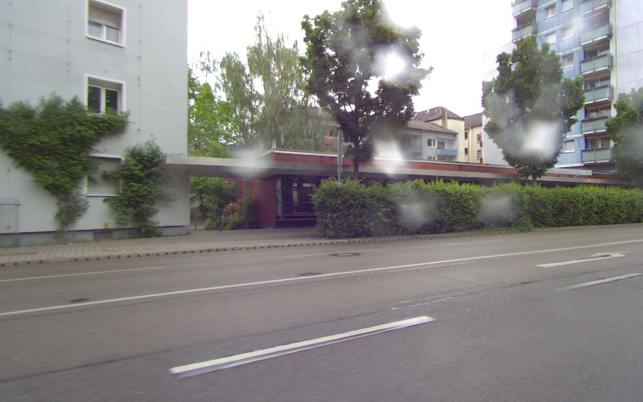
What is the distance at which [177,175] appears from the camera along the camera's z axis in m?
17.0

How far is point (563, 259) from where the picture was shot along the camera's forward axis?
9301 millimetres

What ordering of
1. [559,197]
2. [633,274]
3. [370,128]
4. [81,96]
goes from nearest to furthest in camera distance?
[633,274] → [81,96] → [370,128] → [559,197]

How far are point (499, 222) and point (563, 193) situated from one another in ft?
18.5

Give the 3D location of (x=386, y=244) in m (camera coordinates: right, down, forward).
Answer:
(2.12, 1.35, 12.91)

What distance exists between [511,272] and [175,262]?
24.1 ft

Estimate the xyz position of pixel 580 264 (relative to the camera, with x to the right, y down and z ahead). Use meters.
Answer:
(5.66, 1.32, 8.68)

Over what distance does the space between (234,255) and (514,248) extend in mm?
7669

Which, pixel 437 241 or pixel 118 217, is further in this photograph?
pixel 118 217

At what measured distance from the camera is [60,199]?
46.0 feet

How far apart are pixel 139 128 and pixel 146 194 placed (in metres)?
2.59

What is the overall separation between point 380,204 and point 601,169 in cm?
2846

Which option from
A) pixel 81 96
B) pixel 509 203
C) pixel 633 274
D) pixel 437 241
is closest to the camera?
pixel 633 274

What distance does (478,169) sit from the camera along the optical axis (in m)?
27.2

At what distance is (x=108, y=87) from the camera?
1536 centimetres

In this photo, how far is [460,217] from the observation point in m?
19.3

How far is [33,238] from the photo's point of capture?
44.6 ft

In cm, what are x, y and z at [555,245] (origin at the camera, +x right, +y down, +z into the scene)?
(700, 128, 1185)

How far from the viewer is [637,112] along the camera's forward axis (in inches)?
1165

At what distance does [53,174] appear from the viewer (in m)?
13.7

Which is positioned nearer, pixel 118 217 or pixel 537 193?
pixel 118 217

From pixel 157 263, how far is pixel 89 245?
16.1 feet
